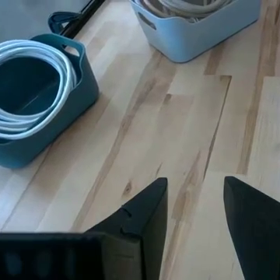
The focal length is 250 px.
The distance separating the white coil at (13, 81) from the fingertips is 42.1 cm.
